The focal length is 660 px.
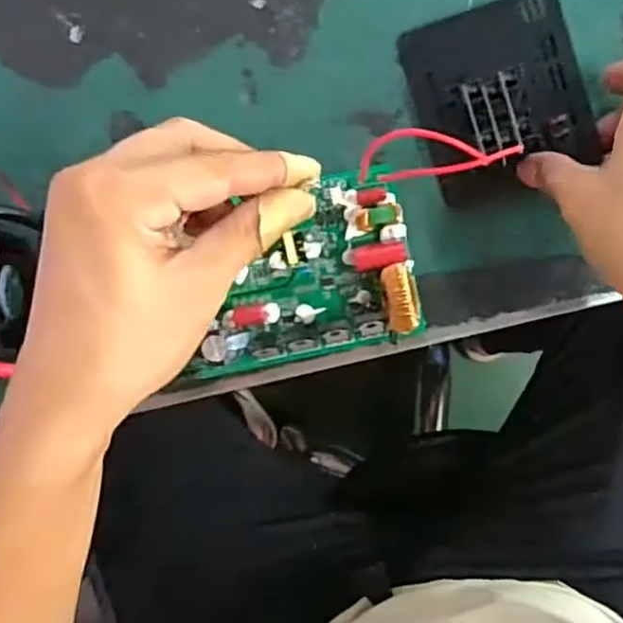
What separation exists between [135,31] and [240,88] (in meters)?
0.063

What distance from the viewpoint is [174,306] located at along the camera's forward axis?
252 millimetres

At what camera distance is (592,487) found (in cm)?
48.1

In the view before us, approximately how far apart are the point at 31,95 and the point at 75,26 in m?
0.044

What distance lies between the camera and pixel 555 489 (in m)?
0.495

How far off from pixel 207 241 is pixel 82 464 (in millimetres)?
97

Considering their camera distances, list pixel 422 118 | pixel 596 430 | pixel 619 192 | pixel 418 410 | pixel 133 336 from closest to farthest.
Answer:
1. pixel 133 336
2. pixel 619 192
3. pixel 422 118
4. pixel 596 430
5. pixel 418 410

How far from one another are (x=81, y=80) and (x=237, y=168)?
7.05 inches

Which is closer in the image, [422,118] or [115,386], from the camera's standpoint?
[115,386]

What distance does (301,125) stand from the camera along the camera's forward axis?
38.1cm

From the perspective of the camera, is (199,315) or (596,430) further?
(596,430)

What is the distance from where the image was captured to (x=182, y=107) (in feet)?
1.272

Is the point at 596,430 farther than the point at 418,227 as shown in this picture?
Yes

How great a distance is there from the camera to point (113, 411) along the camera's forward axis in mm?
256

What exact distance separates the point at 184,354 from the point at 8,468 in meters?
0.076

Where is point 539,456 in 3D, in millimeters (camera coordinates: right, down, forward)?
(188, 121, 522)

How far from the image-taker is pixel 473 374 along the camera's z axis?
126.2 centimetres

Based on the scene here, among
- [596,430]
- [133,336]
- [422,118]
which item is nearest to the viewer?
[133,336]

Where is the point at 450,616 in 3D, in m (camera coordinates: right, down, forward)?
(0.088, 0.195, 0.403)

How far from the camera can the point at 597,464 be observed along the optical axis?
0.497 meters

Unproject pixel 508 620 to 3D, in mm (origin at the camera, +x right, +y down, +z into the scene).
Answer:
(122, 192, 388)

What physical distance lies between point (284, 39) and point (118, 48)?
0.090 m

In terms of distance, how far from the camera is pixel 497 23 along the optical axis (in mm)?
359
